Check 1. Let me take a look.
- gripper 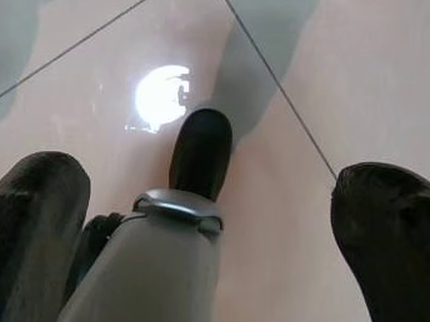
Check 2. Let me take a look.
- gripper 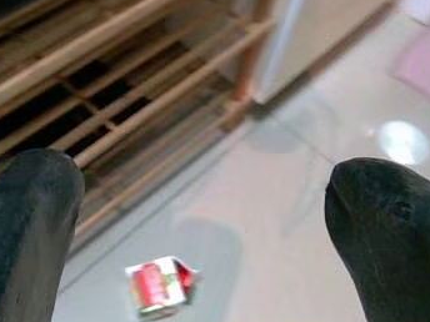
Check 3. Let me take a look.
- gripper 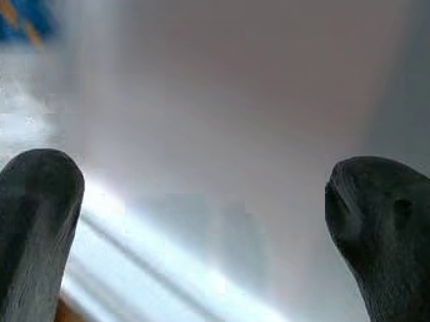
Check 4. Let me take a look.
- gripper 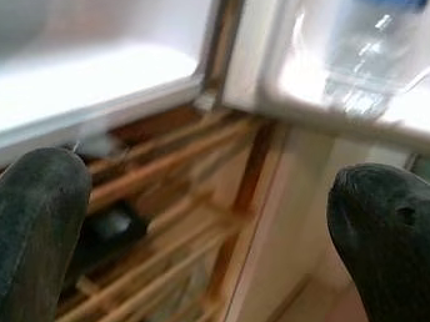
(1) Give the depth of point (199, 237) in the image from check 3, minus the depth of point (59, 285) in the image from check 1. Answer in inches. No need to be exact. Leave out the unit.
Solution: 7
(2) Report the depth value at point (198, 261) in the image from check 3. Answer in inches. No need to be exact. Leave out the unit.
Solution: 10
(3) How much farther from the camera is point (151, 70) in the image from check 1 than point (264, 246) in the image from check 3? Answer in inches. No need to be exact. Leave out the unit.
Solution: 16
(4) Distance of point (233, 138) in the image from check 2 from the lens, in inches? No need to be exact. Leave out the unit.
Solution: 37
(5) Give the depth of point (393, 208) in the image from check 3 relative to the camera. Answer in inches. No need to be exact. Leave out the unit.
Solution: 3
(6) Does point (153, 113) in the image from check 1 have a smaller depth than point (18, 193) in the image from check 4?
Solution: No.
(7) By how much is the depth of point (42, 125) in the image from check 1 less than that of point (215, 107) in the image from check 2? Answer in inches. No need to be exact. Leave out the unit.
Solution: 9
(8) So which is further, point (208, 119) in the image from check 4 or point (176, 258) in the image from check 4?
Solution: point (176, 258) in the image from check 4
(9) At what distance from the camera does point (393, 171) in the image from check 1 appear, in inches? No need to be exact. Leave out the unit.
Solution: 4
